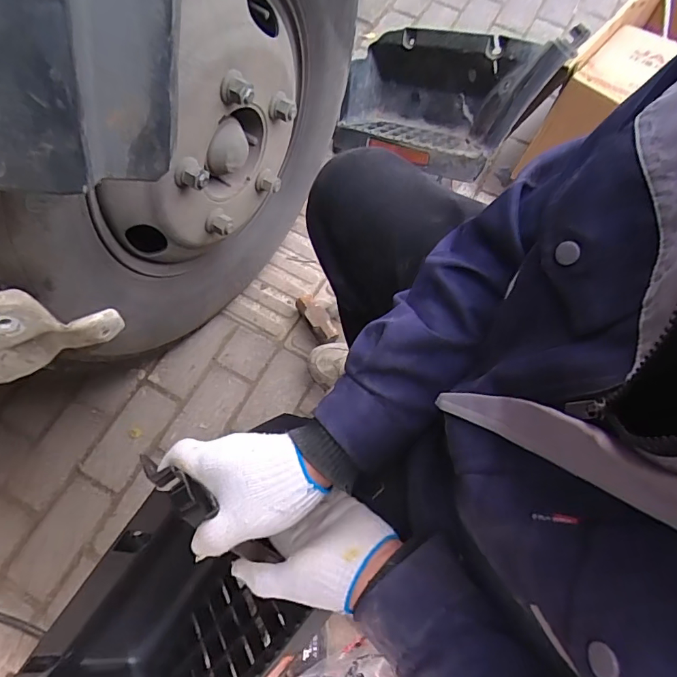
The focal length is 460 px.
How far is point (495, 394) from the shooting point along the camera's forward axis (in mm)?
294

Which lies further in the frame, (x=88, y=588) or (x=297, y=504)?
(x=88, y=588)

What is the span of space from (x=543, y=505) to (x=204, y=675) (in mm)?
593

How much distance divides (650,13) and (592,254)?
1164 mm

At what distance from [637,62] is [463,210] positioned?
2.277 feet

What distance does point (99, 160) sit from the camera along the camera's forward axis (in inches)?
11.49

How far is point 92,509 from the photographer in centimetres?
83.9

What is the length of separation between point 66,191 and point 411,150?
0.852m

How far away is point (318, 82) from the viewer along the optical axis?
78.0cm

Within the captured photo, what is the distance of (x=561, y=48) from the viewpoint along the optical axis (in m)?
0.844

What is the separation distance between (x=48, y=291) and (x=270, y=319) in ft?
1.619

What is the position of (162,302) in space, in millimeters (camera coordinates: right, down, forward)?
(-282, -57, 746)

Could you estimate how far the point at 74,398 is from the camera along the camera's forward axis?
0.919 meters

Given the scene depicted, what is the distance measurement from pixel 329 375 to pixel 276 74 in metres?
0.509

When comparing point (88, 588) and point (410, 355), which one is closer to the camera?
point (410, 355)

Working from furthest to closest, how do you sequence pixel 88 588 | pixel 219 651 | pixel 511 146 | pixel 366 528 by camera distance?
pixel 511 146 > pixel 219 651 > pixel 88 588 > pixel 366 528

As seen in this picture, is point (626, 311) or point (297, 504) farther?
point (297, 504)

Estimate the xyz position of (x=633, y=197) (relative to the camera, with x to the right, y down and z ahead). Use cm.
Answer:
(15.8, -7.5, 24.8)

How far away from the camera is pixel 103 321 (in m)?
0.415

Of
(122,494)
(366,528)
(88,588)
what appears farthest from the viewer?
(122,494)

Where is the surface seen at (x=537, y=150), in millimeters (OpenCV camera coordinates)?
(398, -375, 928)

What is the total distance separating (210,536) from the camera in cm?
37.8

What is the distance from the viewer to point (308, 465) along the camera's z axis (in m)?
0.391
